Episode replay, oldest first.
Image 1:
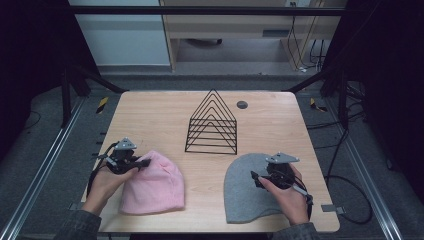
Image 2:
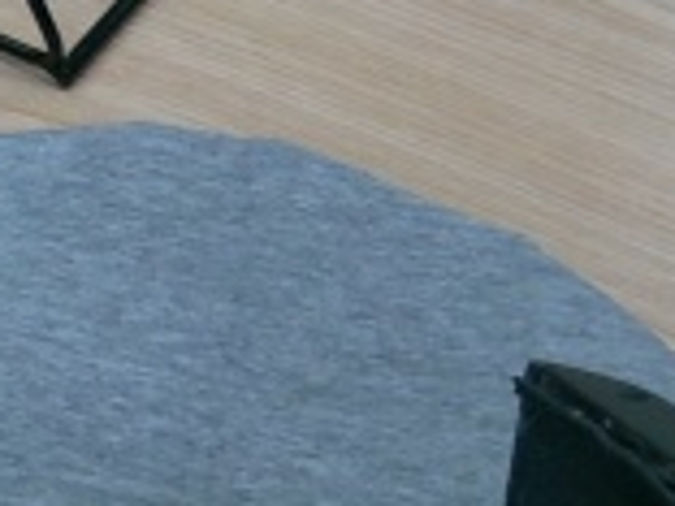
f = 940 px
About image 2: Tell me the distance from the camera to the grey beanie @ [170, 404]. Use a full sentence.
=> The image puts the grey beanie @ [170, 404] at a depth of 15.3 cm.
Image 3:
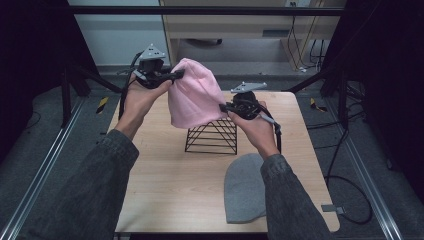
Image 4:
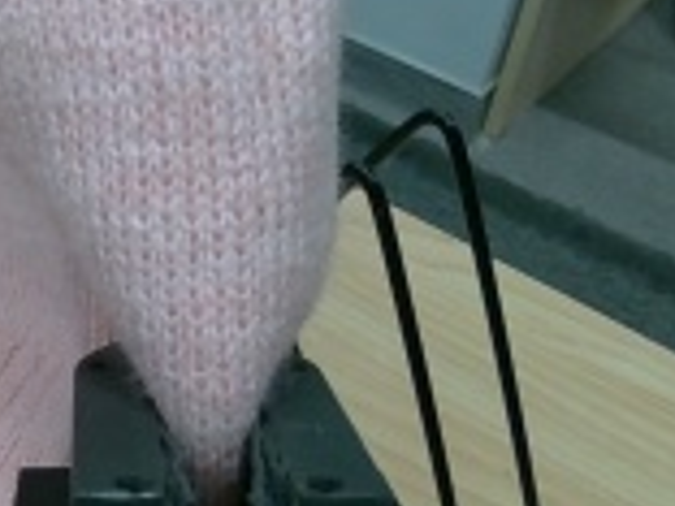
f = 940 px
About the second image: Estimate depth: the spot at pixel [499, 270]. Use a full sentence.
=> From where the picture was taken, the spot at pixel [499, 270] is about 17.7 cm away.
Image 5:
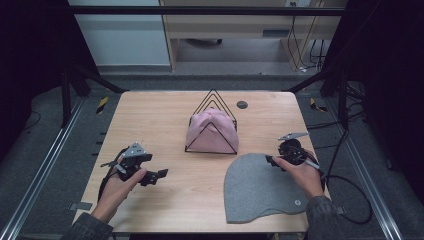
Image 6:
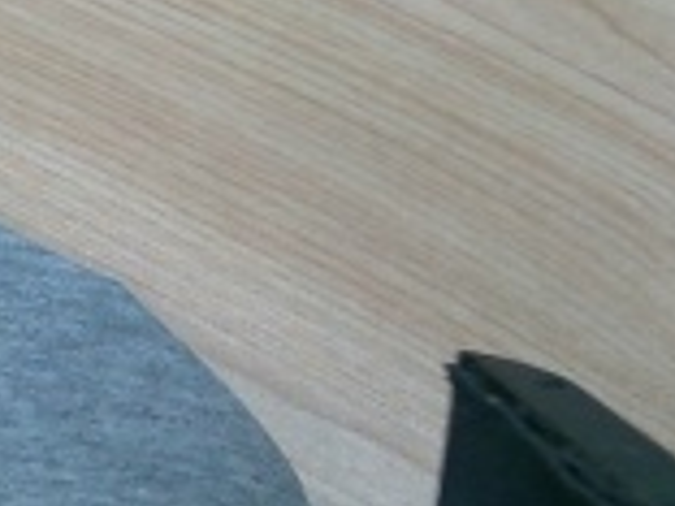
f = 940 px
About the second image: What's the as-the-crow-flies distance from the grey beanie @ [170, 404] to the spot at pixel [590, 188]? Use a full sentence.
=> The grey beanie @ [170, 404] and the spot at pixel [590, 188] sit about 9.8 cm from each other.
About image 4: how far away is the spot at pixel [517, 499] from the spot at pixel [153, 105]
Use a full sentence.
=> Between the spot at pixel [153, 105] and the spot at pixel [517, 499], the distance is 29.9 cm.
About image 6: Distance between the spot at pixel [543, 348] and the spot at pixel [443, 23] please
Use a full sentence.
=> Going straight from the spot at pixel [543, 348] to the spot at pixel [443, 23] covers 6.4 cm.
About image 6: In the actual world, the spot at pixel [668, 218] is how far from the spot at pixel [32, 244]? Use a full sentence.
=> The spot at pixel [668, 218] and the spot at pixel [32, 244] are 10.5 cm apart.
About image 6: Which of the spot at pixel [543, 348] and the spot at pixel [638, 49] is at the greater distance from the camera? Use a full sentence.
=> Between the spot at pixel [543, 348] and the spot at pixel [638, 49], the greater distance from the camera belongs to the spot at pixel [638, 49].
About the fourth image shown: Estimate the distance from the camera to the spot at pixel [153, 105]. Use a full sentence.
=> Measured from the camera, the spot at pixel [153, 105] is 8.1 cm away.
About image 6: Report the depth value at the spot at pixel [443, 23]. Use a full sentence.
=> The spot at pixel [443, 23] sits 18.6 cm from the camera.
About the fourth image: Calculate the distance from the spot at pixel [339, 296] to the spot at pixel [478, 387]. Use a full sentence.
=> The actual distance between the spot at pixel [339, 296] and the spot at pixel [478, 387] is close to 6.9 cm.
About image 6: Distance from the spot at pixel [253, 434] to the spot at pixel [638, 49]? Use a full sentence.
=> The estimated distance from the spot at pixel [253, 434] to the spot at pixel [638, 49] is 10.3 cm.
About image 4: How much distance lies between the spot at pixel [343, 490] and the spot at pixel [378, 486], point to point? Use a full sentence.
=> Measured in 3D, the distance from the spot at pixel [343, 490] to the spot at pixel [378, 486] is 0.3 cm.
